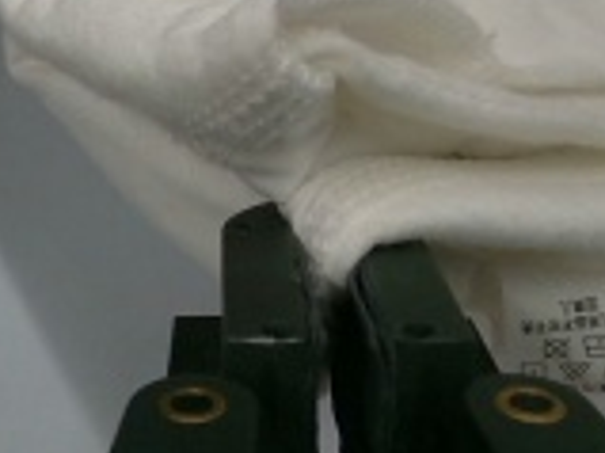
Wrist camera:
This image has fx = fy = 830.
The depth at the surface at 131,344 is 16.0 cm.
The actual distance between the surface at 405,97 and the surface at 546,287 is close to 3.5 cm.
Of the surface at 546,287 and the surface at 58,230, the shallower in depth is the surface at 546,287.
Measured point to point, the surface at 306,401 and the surface at 58,230 are 10.7 cm apart.
The distance from the camera to the surface at 587,447 comes out to 6.5 cm.
